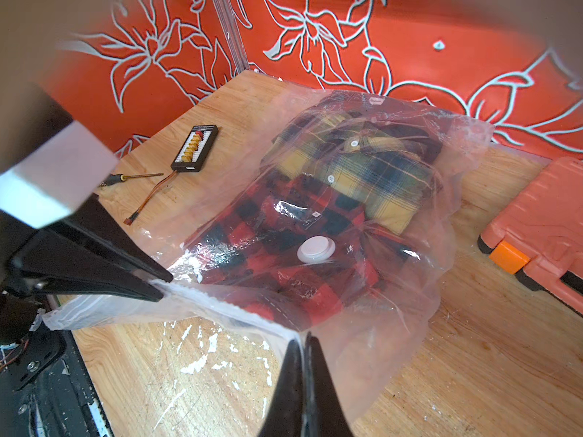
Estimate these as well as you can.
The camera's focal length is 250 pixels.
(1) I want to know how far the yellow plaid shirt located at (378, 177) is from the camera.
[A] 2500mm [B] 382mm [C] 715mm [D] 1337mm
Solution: B
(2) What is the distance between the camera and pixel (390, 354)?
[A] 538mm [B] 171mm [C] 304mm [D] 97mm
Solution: C
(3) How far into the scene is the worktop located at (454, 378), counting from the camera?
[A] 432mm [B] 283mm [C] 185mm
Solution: B
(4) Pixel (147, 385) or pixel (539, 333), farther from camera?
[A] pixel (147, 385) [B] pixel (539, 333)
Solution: A
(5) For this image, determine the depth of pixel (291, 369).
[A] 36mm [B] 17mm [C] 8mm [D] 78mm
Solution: D
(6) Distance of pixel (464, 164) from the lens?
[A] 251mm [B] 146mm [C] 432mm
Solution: C
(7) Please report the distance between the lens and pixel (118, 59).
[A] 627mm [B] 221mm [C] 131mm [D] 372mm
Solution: A
